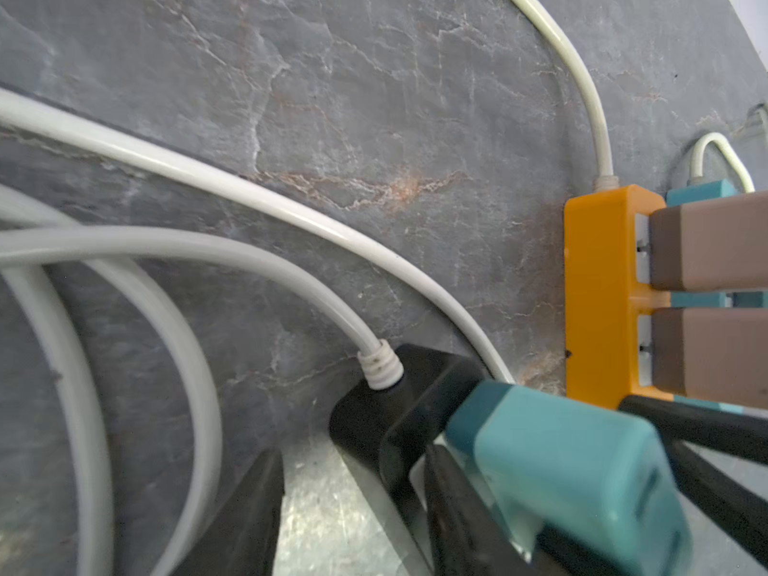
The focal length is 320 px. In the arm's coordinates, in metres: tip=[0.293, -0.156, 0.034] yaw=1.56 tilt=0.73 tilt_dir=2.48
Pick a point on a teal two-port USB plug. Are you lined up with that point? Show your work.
Teal two-port USB plug: at (568, 479)
Spot straight below the gripper: (313, 443)
Offset right in the image ≈ 0.029 m
Offset up in the image ≈ 0.008 m (as if seen from straight overhead; perspective puts the point's pixel below the landing spot)
Image right, in the arm's axes = (cos(yaw), sin(yaw)) = (cos(1.56), sin(1.56)) = (0.011, 1.000)
Image up, in the arm's axes = (-sin(yaw), cos(yaw)) = (-1.000, 0.011)
Move = offset right × image right + offset up × image up = 0.029 × (0.011, 1.000) + 0.008 × (-1.000, 0.011) = (-0.008, 0.029) m
Target = tip + move = (0.293, -0.156) + (-0.008, 0.029) = (0.285, -0.127) m
Distance to move = √((-0.008)² + 0.029²) = 0.030 m
Lined up (within 0.02 m)? 0.030 ≥ 0.02, so no
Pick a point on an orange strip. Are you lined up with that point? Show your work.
Orange strip: at (603, 299)
Spot straight below the gripper: (313, 443)
Offset right in the image ≈ 0.154 m
Offset up in the image ≈ 0.049 m
Image right, in the arm's axes = (cos(yaw), sin(yaw)) = (cos(1.56), sin(1.56)) = (0.011, 1.000)
Image up, in the arm's axes = (-sin(yaw), cos(yaw)) = (-1.000, 0.011)
Move = offset right × image right + offset up × image up = 0.154 × (0.011, 1.000) + 0.049 × (-1.000, 0.011) = (-0.047, 0.155) m
Target = tip + move = (0.293, -0.156) + (-0.047, 0.155) = (0.246, -0.001) m
Distance to move = √((-0.047)² + 0.155²) = 0.162 m
Lined up (within 0.02 m)? 0.162 ≥ 0.02, so no
